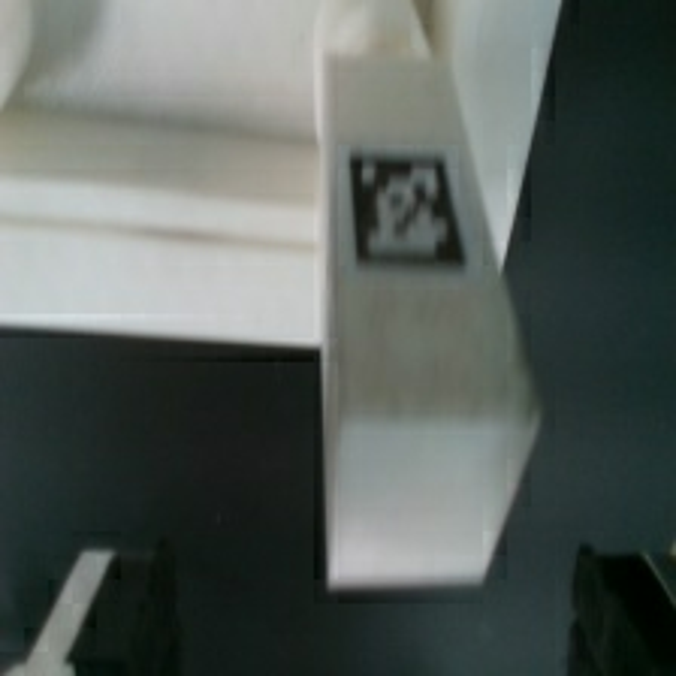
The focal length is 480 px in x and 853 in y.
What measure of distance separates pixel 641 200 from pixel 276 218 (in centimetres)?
13.8

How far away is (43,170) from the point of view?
0.135 meters

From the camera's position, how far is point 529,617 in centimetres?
27.2

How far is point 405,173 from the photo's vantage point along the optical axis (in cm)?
9.4

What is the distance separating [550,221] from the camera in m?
0.180

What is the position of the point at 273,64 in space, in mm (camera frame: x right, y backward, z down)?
(-22, -148, -47)

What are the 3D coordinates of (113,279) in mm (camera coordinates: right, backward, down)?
(-66, -138, -9)

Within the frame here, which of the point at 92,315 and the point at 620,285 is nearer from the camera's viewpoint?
the point at 92,315

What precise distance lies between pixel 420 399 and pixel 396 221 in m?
0.023

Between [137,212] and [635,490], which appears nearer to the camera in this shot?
[137,212]

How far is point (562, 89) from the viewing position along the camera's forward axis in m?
0.161

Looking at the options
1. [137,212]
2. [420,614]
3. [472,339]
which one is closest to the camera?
[472,339]

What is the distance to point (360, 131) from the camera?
0.099m

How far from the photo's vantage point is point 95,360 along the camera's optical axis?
0.185 metres

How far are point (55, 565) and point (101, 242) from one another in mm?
134

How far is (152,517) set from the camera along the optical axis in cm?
21.8

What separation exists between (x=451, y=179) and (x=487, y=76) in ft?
0.139

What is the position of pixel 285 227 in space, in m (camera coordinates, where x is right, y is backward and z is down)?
(-0.017, -0.140, -0.017)

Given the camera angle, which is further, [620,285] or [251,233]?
[620,285]

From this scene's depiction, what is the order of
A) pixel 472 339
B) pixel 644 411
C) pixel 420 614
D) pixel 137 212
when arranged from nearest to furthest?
1. pixel 472 339
2. pixel 137 212
3. pixel 644 411
4. pixel 420 614

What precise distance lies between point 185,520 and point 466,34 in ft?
0.558

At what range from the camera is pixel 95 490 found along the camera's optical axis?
0.209 metres

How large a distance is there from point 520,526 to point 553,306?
79 millimetres
